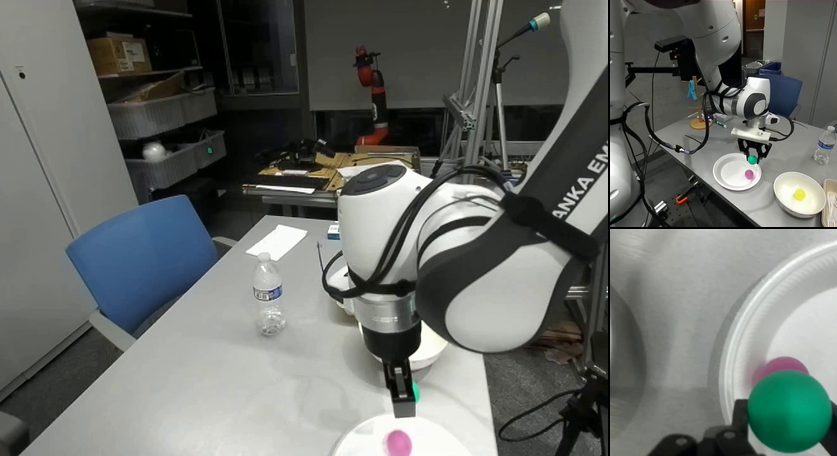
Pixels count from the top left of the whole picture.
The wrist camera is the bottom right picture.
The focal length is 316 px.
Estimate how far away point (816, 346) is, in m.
0.268
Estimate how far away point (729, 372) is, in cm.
25.6
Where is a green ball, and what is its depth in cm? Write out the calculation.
Position in the image: (789, 412)
Edges: (748, 411), (831, 411)
Size in the image = 831 - 748 = 83 px
Real size ≈ 3.9 cm
Distance = focal length × real size / size in the image = 316 × 3.9 / 83 = 14.8 cm
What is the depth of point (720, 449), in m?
0.119
